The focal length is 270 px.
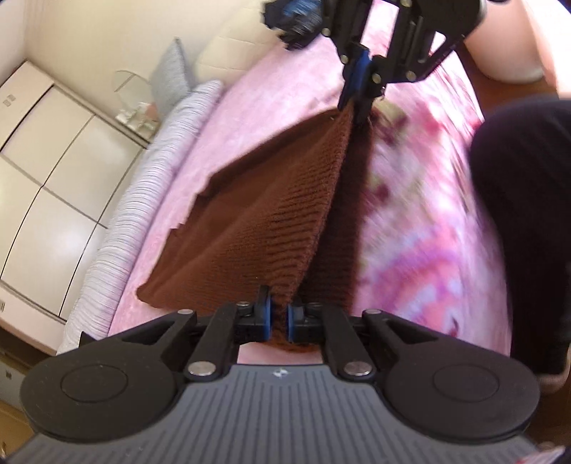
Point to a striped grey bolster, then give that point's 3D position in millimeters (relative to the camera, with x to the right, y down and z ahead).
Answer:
[142, 199], at (-515, -140, 893)

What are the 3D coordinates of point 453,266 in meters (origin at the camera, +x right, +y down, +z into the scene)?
(0.088, 0.015, 0.124)

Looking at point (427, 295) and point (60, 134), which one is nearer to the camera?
point (427, 295)

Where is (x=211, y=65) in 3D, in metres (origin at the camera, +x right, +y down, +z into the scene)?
(-0.345, -0.806, 1.065)

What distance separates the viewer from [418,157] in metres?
0.166

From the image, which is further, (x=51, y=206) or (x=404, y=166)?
(x=51, y=206)

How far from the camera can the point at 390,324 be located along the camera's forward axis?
0.087 metres

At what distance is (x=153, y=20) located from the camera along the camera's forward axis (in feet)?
3.228

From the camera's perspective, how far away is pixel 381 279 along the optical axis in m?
0.147

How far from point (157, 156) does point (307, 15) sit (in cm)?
76.0

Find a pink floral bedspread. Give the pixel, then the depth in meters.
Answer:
(421, 228), 0.143 meters

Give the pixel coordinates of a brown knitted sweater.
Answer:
(271, 213)

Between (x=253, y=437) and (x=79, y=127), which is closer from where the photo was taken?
(x=253, y=437)

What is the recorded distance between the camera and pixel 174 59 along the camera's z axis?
1.107 metres

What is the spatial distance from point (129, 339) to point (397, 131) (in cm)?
21.6

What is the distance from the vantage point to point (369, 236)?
0.169m

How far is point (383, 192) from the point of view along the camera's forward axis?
177 mm

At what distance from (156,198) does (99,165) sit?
1.439 m

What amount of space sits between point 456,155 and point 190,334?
194 millimetres

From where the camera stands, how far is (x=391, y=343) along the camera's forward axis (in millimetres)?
73
